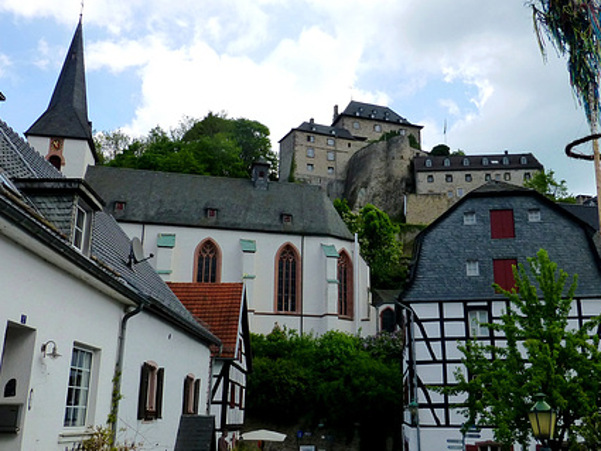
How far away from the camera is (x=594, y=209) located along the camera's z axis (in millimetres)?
50675

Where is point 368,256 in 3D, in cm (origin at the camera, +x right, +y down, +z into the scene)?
(658, 301, 5754)

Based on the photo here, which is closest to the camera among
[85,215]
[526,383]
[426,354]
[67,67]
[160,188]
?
[85,215]

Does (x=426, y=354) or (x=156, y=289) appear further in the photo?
(x=426, y=354)

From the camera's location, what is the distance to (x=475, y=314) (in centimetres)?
2044

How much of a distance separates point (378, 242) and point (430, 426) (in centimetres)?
3967

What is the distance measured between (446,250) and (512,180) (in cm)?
6136

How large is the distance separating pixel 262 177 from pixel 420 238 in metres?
27.7

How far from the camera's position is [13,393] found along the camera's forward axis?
745cm

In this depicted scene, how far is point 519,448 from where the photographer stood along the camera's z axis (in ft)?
61.2

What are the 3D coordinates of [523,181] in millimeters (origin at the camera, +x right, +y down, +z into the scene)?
(28218, -5528, 74553)

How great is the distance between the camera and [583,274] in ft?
66.7

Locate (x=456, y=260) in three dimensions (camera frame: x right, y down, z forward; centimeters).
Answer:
(560, 127, 2130)

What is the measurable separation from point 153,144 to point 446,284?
159ft

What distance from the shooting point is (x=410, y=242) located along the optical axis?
63.6 m

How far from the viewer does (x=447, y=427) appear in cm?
1898

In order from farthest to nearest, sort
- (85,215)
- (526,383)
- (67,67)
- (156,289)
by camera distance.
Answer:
(67,67) > (156,289) > (526,383) > (85,215)

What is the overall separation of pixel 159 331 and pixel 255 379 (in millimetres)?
18762

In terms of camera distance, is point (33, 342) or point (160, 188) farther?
point (160, 188)

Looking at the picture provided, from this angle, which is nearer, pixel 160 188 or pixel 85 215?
pixel 85 215

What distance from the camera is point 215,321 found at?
18.5 m

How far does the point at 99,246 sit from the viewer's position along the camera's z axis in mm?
11724

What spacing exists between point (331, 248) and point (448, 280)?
23.0 m
